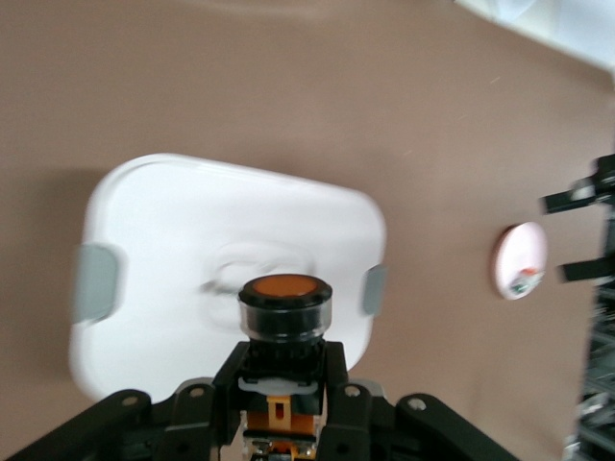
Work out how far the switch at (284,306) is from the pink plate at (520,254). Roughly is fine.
91cm
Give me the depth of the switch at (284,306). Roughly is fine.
13cm
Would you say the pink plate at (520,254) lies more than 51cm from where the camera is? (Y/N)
Y
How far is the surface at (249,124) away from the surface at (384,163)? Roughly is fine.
25cm
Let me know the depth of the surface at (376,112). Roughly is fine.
63cm
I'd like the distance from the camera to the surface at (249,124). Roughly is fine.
52cm
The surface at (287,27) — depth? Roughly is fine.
53cm
